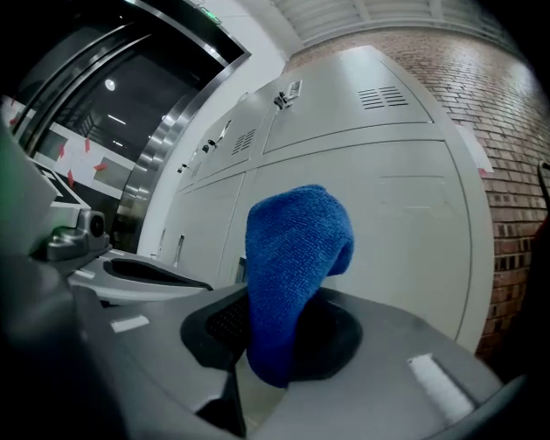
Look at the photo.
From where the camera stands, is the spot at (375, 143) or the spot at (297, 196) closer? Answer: The spot at (297, 196).
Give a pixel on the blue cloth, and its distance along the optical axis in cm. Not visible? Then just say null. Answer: (288, 276), 6.2 cm
